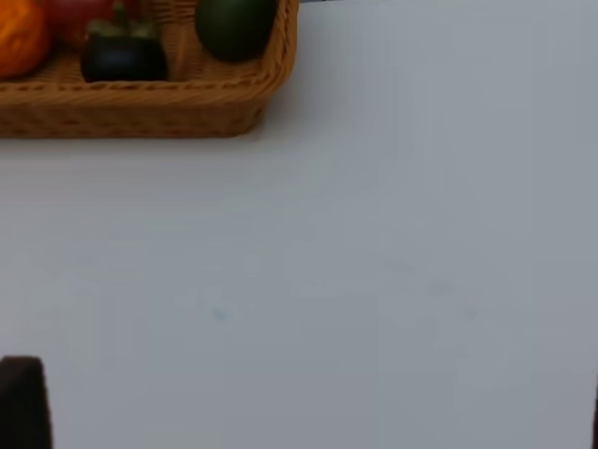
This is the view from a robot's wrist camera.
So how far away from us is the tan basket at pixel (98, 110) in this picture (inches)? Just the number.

20.4

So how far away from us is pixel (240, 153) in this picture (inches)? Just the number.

21.3

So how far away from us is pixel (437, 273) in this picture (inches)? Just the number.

18.3

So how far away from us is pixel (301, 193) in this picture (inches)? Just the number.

20.2

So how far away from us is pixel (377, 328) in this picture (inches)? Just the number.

17.3

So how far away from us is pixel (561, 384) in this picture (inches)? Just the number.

16.3

